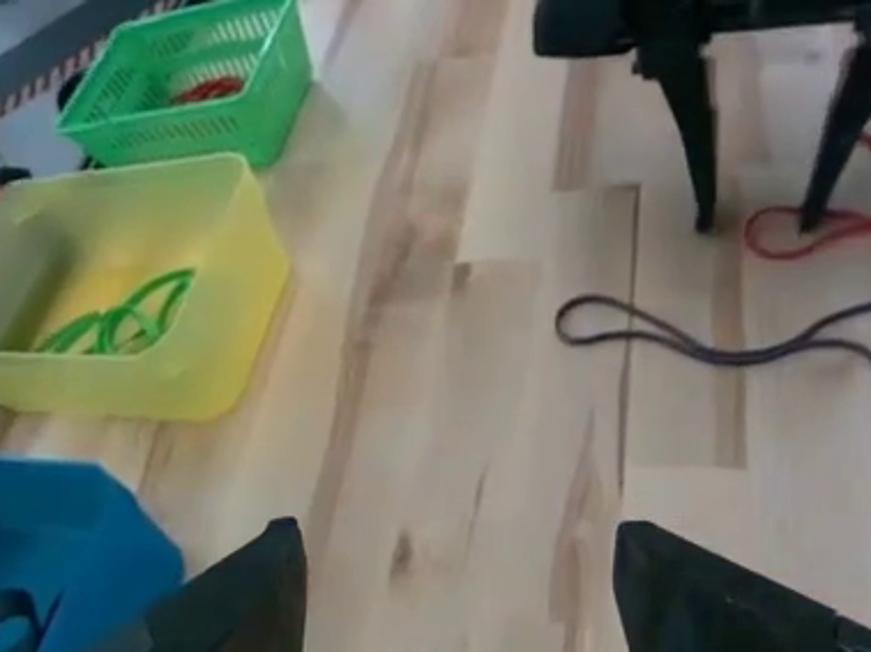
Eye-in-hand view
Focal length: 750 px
**If you stood beside the camera facing the same way as the lens, which side is the yellow basket at <79, 233> on, left or right?**
left

**Dragging the blue bin at <38, 528> to the left in the image: toward the centre or away from the centre?**
away from the centre

**Sorting detections by x descending, would the blue bin at <38, 528> come before or after an object sitting exactly at the image centre?**
after

**If the yellow basket at <79, 233> were pushed to the right in the image, would it end up nearer the photo's centre?**
yes

